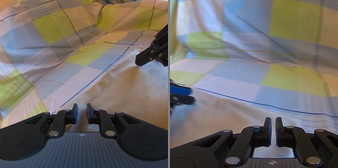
* **depth at the spot at (x=275, y=80):** 0.357 meters
* **the spot at (x=299, y=80) depth estimate:** 0.360 meters
* **depth order the spot at (x=180, y=81) vs the spot at (x=319, y=50) - farther:** The spot at (x=319, y=50)
* **the spot at (x=268, y=68) z distance from camera:** 0.427 meters
* **farther target (the spot at (x=230, y=7), the spot at (x=181, y=122)):** The spot at (x=230, y=7)
* **distance between the spot at (x=299, y=80) and the spot at (x=181, y=122):** 0.303 meters
